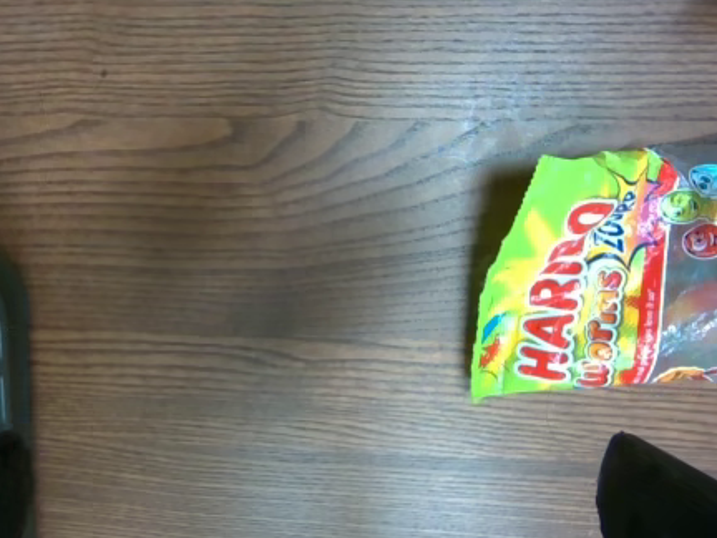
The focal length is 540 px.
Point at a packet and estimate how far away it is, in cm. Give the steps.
Location: (639, 276)
Endpoints: (646, 149), (662, 381)
Apparent size = √((662 - 646)² + (381 - 149)²) = 233 px
Real size ≈ 11.5 cm
Depth = focal length · real size / apparent size = 540 · 11.5 / 233 = 26.7 cm
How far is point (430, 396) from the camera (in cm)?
31.3
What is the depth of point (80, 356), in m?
0.326
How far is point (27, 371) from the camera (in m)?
0.331
